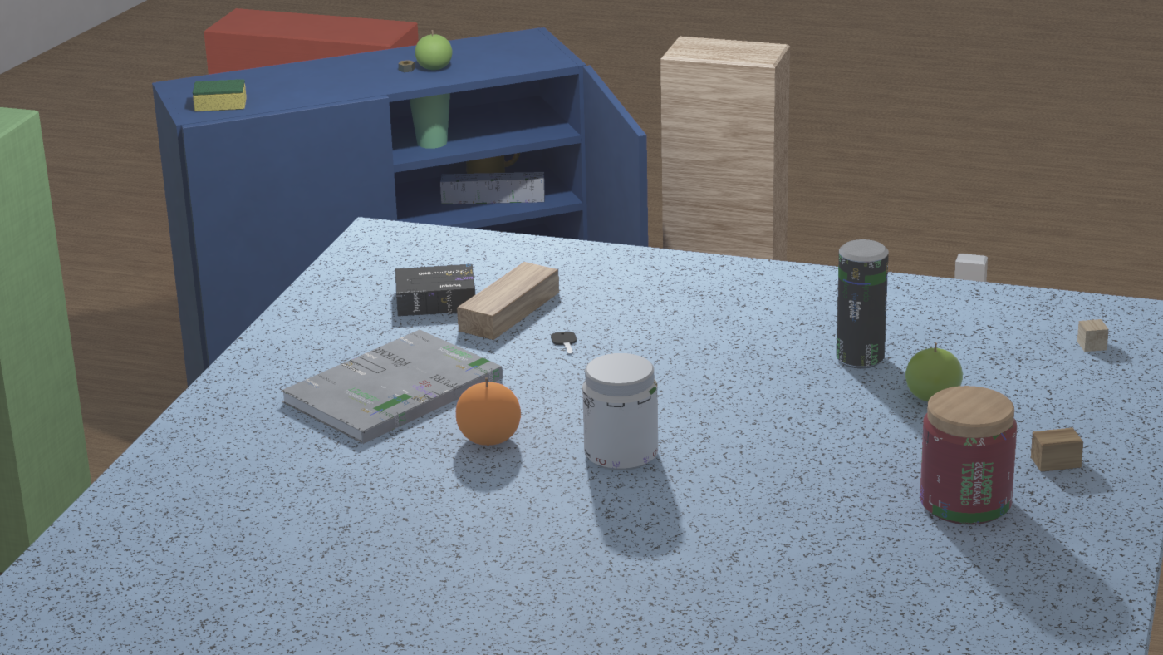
the jar at column 968, row 455/the block at column 1092, row 335 closer to camera:
jar
camera range to the spot at column 615, row 453 (feet):
7.3
the box at column 433, row 288 depth (feet):
8.5
more distant of the spot at column 1114, row 283 / the spot at column 173, row 41:
spot at column 173, row 41
depth at the spot at column 1137, row 390 (feet):
7.8
the spot at column 845, row 298 depth (feet):
7.9
the spot at column 439, row 396 distance from lens (feet):
7.8
